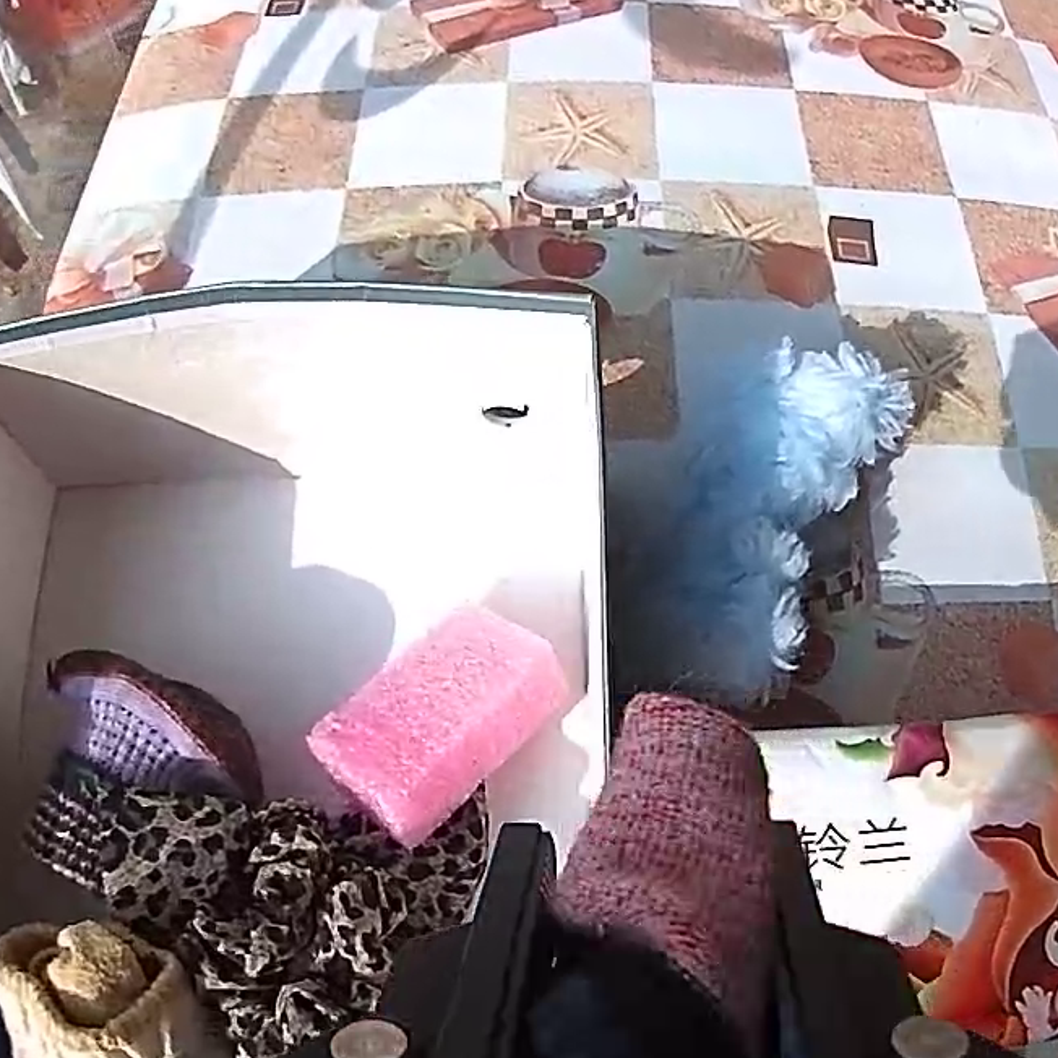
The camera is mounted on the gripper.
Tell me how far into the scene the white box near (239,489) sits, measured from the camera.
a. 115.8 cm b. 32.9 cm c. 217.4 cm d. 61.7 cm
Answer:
b.
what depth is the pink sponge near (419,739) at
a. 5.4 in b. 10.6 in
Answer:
b.
